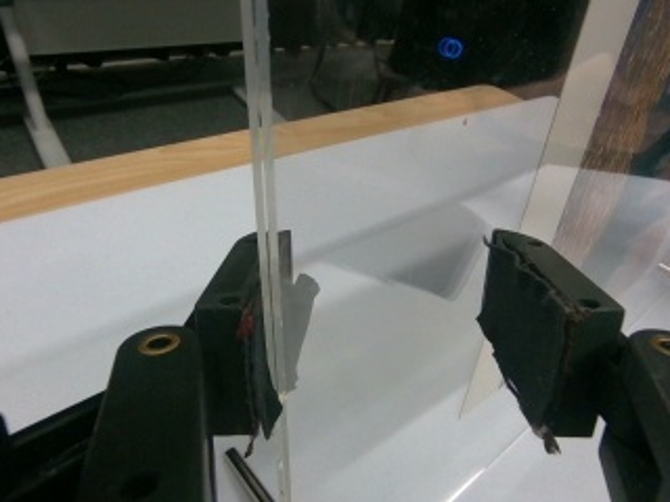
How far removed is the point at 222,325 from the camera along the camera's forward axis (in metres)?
0.073

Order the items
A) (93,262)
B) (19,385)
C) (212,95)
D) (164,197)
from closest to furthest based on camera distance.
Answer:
(19,385) < (93,262) < (164,197) < (212,95)

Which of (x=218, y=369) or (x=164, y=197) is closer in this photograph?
(x=218, y=369)

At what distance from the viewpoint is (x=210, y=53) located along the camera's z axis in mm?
2169

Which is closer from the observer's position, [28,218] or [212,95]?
[28,218]

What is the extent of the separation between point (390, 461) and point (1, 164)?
156.6cm

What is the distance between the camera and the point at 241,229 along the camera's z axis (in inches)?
11.86

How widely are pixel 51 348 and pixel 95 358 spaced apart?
2.2 cm

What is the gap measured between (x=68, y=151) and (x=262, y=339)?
163.4 cm

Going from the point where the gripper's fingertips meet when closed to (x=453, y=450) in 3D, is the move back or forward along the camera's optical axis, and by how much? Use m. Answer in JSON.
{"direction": "forward", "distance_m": 0.093}

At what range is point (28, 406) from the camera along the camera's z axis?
0.194 m

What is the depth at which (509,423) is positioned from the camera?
0.714 ft

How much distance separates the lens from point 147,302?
245 mm

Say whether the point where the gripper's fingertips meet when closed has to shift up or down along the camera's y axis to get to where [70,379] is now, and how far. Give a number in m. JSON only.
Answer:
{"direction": "down", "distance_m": 0.056}

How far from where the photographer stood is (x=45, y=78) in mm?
1780

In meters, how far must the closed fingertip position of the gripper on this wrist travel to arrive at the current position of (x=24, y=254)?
0.239

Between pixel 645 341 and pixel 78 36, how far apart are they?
1779mm

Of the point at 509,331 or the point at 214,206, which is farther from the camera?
the point at 214,206

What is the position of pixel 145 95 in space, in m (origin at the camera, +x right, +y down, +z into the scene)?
(-0.753, -0.621, 1.821)

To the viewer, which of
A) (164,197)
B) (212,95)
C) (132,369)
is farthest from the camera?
(212,95)

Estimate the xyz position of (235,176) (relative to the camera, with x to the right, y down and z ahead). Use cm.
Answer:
(-7.5, -5.6, 34.7)

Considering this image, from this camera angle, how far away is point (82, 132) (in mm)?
1551

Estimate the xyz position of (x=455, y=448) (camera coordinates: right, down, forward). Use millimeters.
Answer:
(55, 90, 205)

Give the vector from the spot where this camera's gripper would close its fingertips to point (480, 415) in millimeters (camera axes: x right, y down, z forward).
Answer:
(58, 78, 107)

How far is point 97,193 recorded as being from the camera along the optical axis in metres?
0.338

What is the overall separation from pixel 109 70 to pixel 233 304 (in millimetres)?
2225

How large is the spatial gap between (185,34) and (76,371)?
5.737ft
